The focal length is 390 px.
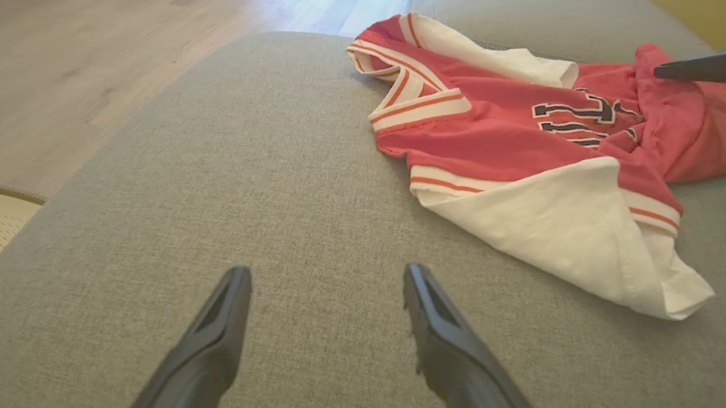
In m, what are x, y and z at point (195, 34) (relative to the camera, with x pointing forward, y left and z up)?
(1.328, 0.598, 0.608)

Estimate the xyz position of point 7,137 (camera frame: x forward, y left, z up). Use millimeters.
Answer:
(808, 836, 159)

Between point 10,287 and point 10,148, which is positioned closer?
point 10,287

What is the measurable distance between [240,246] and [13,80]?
1.255 m

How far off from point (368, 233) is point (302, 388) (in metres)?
0.089

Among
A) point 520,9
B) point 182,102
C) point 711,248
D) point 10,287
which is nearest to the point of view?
point 10,287

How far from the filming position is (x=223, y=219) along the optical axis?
0.698ft

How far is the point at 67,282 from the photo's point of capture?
17.9 centimetres

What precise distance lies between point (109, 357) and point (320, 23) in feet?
5.183

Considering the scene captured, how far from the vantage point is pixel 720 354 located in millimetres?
196

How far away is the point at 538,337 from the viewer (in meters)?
0.190

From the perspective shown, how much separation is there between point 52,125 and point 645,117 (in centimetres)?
113.1

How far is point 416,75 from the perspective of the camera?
0.324 m

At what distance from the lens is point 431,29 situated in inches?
13.50

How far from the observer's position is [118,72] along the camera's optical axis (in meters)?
1.079

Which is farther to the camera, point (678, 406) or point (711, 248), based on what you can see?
point (711, 248)

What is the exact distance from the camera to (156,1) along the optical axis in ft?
4.956
